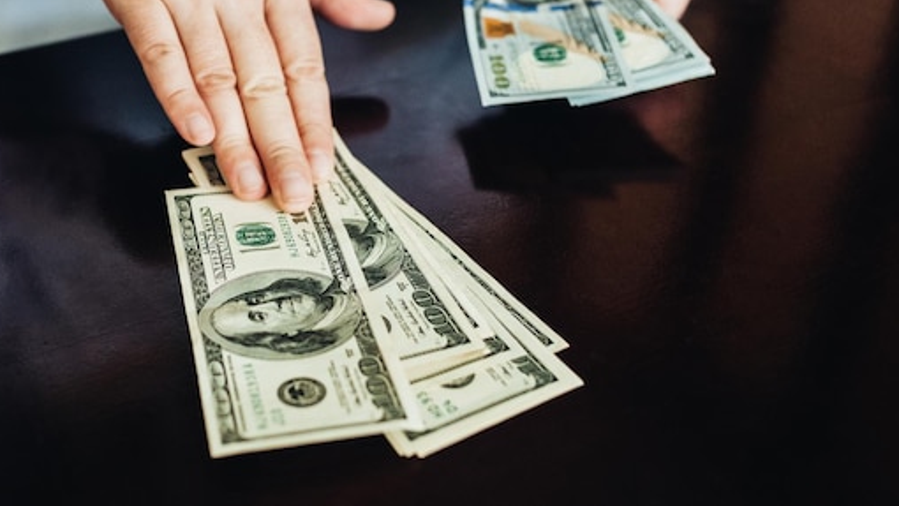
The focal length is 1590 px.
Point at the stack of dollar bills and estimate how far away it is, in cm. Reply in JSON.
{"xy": [346, 319], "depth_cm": 58.4}
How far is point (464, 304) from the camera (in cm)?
59.0
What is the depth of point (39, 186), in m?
0.654
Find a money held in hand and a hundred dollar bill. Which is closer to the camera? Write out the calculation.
Money held in hand: pixel (547, 7), depth ≈ 80.1 cm
Hundred dollar bill: pixel (503, 360), depth ≈ 56.8 cm
Depths: 56.8 < 80.1
Closer to the camera: hundred dollar bill
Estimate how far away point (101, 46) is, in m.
0.757
